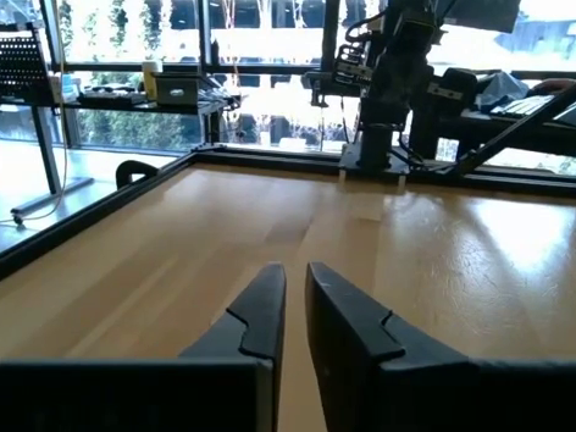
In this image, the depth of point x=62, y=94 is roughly 212 centimetres.
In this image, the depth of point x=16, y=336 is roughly 33 centimetres.
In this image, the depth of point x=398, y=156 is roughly 75 centimetres.
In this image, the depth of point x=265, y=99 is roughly 312 centimetres.
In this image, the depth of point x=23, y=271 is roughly 42 centimetres.
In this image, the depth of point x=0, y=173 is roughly 337 centimetres.
